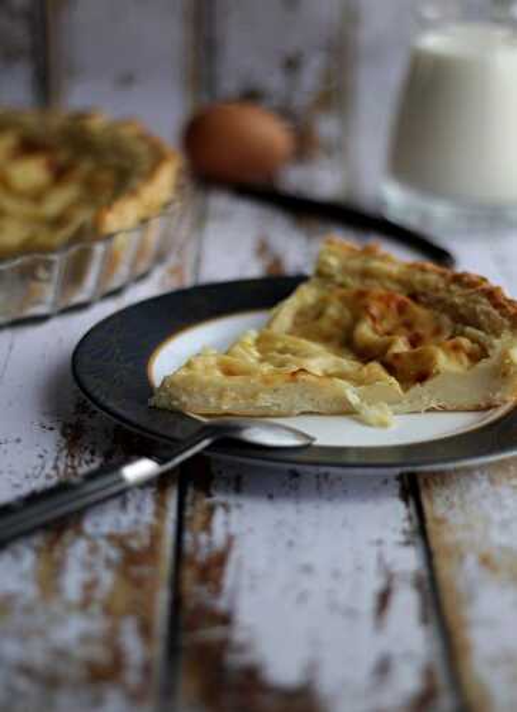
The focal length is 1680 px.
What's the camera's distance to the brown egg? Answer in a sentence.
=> As far as I can tell, the brown egg is 852 mm from the camera.
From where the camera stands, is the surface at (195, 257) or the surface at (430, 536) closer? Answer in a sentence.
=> Depth-wise, of the surface at (195, 257) and the surface at (430, 536), the nearer is the surface at (430, 536).
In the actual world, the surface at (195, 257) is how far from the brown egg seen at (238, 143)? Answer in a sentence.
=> The distance from the surface at (195, 257) to the brown egg seen at (238, 143) is 111 mm.
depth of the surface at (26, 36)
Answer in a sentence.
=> In this image, the depth of the surface at (26, 36) is roughly 964 mm.
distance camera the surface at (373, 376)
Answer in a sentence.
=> As far as I can tell, the surface at (373, 376) is 597 mm from the camera.
